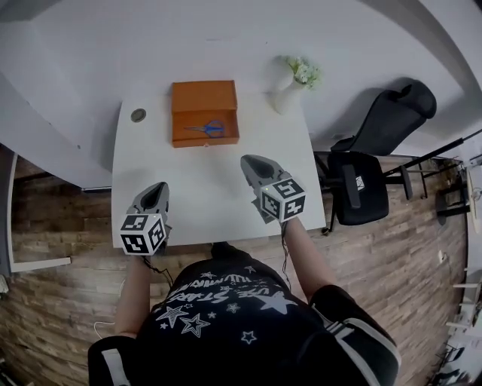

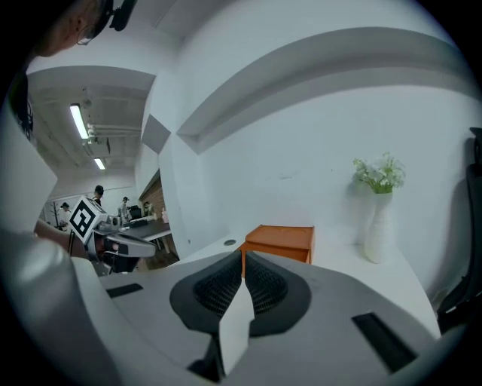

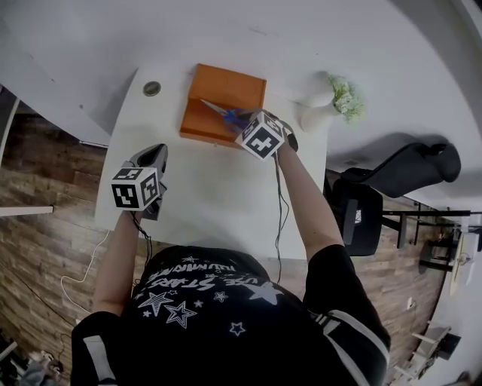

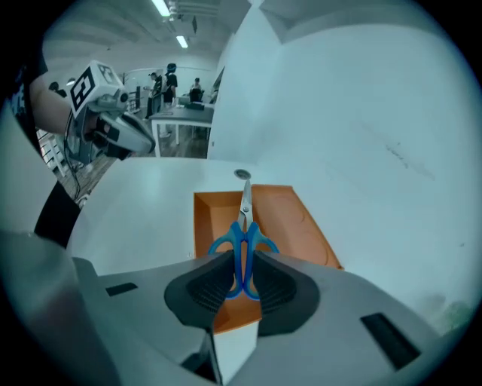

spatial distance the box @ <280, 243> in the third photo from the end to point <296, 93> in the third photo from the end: 619 mm
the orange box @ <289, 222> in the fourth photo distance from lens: 248 mm
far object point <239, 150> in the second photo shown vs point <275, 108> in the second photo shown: Point <239, 150> in the second photo shown
